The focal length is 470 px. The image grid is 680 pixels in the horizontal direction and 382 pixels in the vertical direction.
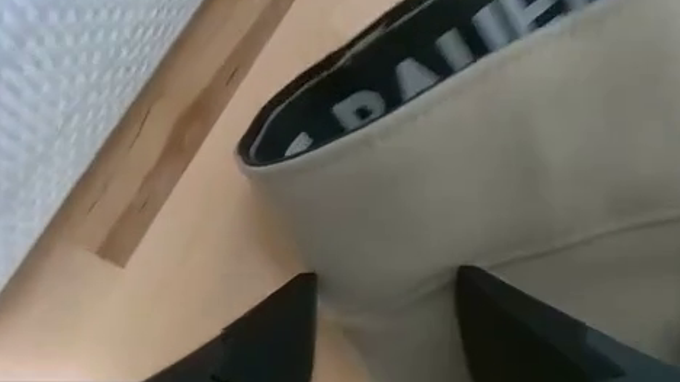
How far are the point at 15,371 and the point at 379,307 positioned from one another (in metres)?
0.10

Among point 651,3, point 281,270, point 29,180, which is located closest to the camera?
point 651,3

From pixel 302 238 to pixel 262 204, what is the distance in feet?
0.14

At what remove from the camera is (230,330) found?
2.88 inches

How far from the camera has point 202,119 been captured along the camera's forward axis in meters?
0.15

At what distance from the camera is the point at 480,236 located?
0.337ft

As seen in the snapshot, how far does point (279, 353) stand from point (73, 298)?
0.282ft

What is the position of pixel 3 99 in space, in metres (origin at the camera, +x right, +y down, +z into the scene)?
(-0.067, -0.018, 0.094)

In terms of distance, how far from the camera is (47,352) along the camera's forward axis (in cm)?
12.7

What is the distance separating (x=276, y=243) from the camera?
0.14m

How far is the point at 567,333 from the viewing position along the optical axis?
0.07 metres

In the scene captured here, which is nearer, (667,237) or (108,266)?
(667,237)

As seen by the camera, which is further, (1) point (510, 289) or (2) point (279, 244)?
(2) point (279, 244)

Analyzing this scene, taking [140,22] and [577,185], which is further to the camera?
[140,22]

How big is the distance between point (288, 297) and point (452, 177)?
41mm

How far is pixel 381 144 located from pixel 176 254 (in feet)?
0.25

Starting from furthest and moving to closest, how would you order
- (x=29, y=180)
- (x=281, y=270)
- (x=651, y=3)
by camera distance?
(x=281, y=270) → (x=29, y=180) → (x=651, y=3)

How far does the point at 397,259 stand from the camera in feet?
0.35

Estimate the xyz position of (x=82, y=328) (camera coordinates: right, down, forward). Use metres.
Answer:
(-0.072, 0.039, 0.130)

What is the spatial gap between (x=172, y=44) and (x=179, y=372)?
119mm

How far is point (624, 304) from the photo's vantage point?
0.10 metres

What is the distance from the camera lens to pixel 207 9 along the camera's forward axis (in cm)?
16.6

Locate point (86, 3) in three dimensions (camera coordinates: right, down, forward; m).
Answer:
(-0.055, -0.041, 0.104)
